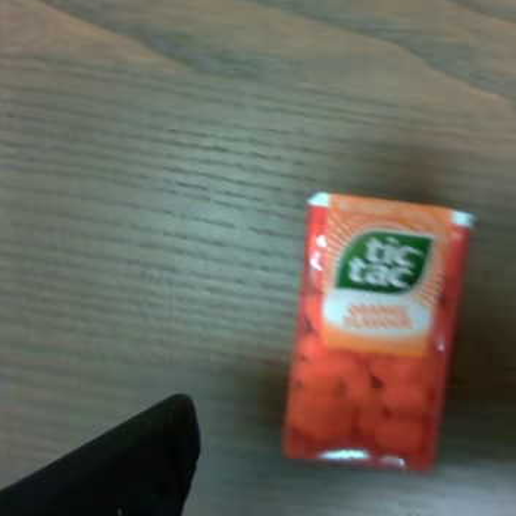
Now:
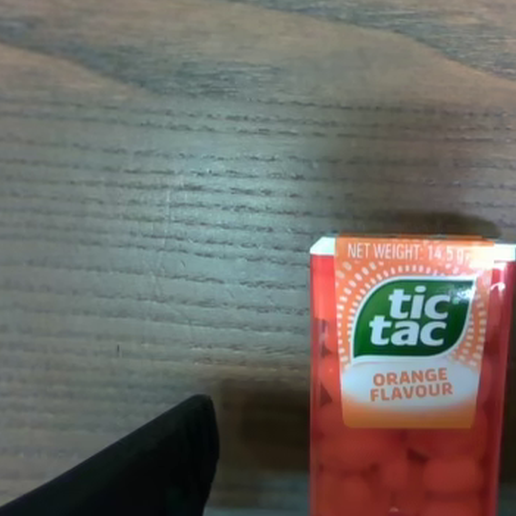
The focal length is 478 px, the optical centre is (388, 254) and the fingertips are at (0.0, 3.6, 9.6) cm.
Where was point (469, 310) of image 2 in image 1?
[429, 262]
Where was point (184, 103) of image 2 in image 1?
[220, 81]
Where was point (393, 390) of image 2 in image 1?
[363, 319]
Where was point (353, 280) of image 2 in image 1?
[340, 227]
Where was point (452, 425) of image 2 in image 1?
[408, 353]
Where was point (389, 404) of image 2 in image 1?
[359, 330]
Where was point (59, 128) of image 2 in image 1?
[118, 91]
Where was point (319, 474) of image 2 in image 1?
[297, 391]
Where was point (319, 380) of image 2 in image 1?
[306, 307]
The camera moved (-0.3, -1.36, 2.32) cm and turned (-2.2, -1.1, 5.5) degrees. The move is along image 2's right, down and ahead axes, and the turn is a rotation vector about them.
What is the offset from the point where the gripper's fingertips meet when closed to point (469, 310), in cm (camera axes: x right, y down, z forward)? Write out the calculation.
Same point in image 1: (429, 262)
Lens distortion: small
Corrected for the turn = (429, 262) rotated by (2.2, 1.1, -5.5) degrees = (438, 239)
Shift in y = 239 - 310 = -71 px
Pixels from centre = 239 - 254 = -15 px
Depth = (focal length * move down - pixels from centre * move ahead) / shift = (478 * (-1.36) - (-15) * 2.32) / (-71) = (-650.08 - (-34.8)) / (-71) = -615.28 / (-71) = 8.7 cm
Right of the camera = (x - centre x) * depth / focal length = (469 - 388) * 8.7 / 478 = 1.5 cm
Down from the camera = (y - centre y) * depth / focal length = (310 - 254) * 8.7 / 478 = 1.0 cm
Offset = (right, down, depth) - fingertips = (1.5, 1.0, 8.7) - (0.0, 3.6, 9.6) = (1.5, -2.6, -0.9) cm
If I closed now, would that point be between the fingertips? no
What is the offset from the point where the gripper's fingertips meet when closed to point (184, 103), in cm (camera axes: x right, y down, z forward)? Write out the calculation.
Same point in image 1: (220, 81)
Lens distortion: small
Corrected for the turn = (220, 81) rotated by (2.2, 1.1, -5.5) degrees = (211, 78)
Shift in x = 211 - 184 = 27 px
Pixels from centre = 211 - 388 = -177 px
Depth = (focal length * move right - pixels from centre * move ahead) / shift = (478 * (-0.3) - (-177) * 2.32) / 27 = (-143.4 - (-410.64)) / 27 = 267.24 / 27 = 9.9 cm
Right of the camera = (x - centre x) * depth / focal length = (184 - 388) * 9.9 / 478 = -4.2 cm
Down from the camera = (y - centre y) * depth / focal length = (103 - 254) * 9.9 / 478 = -3.1 cm
Offset = (right, down, depth) - fingertips = (-4.2, -3.1, 9.9) - (0.0, 3.6, 9.6) = (-4.2, -6.7, 0.3) cm
If I closed now, would that point be between the fingertips? no
